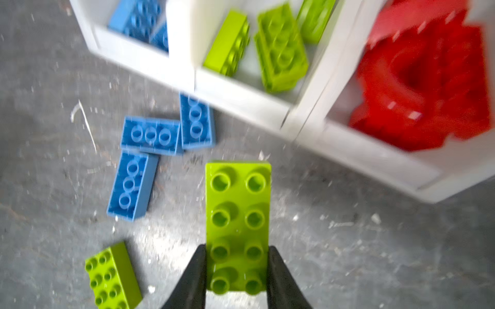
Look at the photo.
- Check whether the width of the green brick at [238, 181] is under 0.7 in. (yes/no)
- no
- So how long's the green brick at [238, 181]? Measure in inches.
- 2.4 in
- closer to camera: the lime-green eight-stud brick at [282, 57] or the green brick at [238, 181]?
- the green brick
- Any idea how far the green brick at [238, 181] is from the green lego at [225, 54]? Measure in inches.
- 5.2 in
